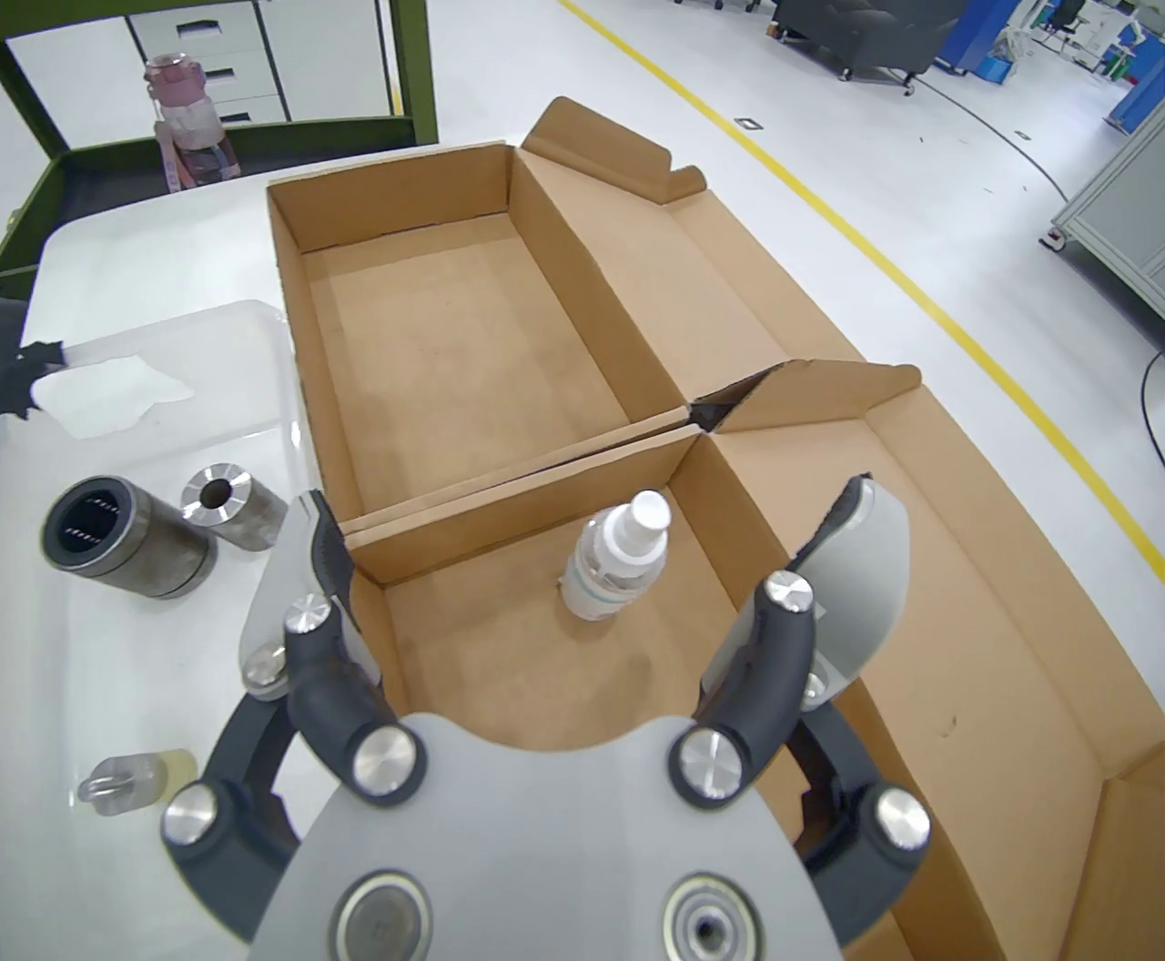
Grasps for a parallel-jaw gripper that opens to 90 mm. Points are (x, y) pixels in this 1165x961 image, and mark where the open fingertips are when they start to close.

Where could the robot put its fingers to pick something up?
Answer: [[568, 546], [695, 547]]

